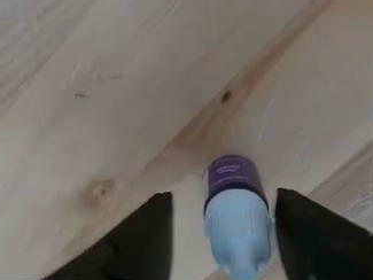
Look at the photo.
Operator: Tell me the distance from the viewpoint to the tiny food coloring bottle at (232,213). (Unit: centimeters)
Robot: 9.5
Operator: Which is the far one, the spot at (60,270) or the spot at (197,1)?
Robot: spot at (197,1)
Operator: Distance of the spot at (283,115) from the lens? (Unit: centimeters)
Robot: 12.0
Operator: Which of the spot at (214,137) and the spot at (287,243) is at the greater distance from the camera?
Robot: spot at (214,137)
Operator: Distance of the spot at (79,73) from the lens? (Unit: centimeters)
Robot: 11.8
